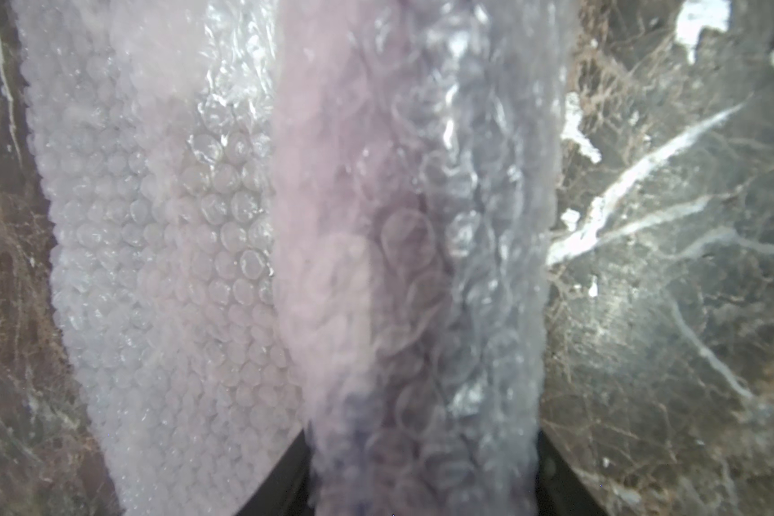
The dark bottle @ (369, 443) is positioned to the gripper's left.
